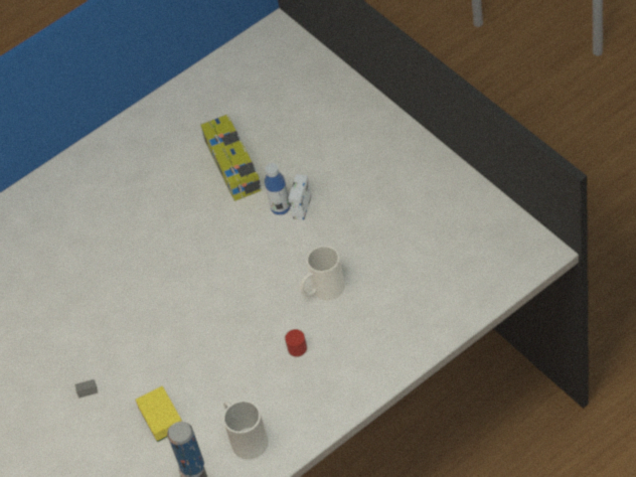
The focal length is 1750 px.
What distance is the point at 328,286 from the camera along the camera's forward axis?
391.3 cm

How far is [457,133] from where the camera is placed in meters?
4.090

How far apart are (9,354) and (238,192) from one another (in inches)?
25.76

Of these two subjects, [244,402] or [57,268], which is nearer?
[244,402]

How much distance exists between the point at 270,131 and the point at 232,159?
0.173 meters

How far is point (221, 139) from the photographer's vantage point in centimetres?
419.6

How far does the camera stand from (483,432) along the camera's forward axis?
4445 mm

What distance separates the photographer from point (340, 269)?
3.907 m

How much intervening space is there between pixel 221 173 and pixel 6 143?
0.517 metres

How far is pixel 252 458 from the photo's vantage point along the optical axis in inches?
146.71

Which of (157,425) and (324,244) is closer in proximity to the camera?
(157,425)

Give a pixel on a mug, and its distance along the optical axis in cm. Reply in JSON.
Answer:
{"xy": [245, 429], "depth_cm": 377.0}

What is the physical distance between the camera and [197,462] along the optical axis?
139.14 inches

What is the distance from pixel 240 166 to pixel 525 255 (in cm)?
70.6

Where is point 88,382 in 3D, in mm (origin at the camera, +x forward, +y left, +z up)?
(3869, 506, -317)

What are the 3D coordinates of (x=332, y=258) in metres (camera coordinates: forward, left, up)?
(3.939, -0.032, -0.046)

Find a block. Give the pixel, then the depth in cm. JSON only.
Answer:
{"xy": [85, 389], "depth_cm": 385.8}

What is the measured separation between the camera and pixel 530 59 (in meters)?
5.195

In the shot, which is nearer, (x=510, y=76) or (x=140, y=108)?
(x=140, y=108)
